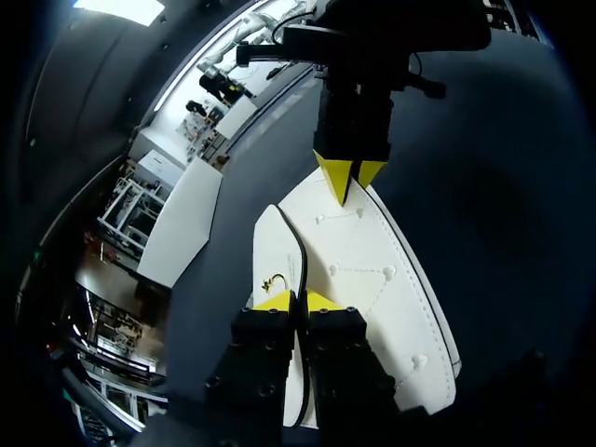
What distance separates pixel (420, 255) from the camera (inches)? Pixel (420, 255) sits about 5.3 inches away.
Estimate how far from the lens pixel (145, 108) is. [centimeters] Estimated at 319.8 centimeters.
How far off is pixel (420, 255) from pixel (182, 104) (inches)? The distance is about 226.4 inches.
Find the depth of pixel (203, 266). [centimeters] 43.0 centimeters from the camera.
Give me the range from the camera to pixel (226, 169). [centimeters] I'd say 77.3 centimeters.
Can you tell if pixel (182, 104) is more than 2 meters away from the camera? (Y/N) Y
